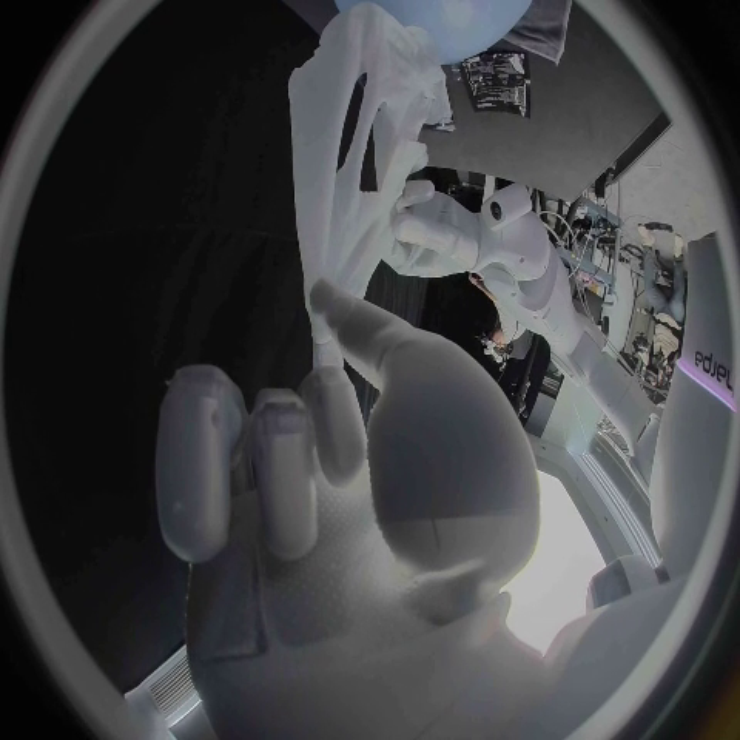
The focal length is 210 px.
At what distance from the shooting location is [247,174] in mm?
390

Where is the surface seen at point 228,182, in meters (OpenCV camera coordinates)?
(-0.326, -0.362, 0.358)

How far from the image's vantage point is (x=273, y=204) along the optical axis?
1.614ft

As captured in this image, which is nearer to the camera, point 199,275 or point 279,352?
point 199,275

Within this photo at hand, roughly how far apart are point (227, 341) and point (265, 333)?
0.137 metres

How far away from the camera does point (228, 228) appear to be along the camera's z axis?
0.406 m

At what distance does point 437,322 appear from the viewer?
264.9 centimetres

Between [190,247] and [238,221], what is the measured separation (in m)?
0.138

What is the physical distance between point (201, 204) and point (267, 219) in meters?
0.201

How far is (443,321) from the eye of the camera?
261.6 cm

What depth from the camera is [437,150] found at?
1.581 feet

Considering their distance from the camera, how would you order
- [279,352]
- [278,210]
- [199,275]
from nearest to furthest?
[199,275], [278,210], [279,352]

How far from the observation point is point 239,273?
475 mm

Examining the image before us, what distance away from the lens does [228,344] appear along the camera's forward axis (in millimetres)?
504

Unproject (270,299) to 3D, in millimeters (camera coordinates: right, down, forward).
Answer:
(-290, -174, 593)

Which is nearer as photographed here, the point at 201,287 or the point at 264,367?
the point at 201,287

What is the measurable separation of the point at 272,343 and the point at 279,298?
0.122 m
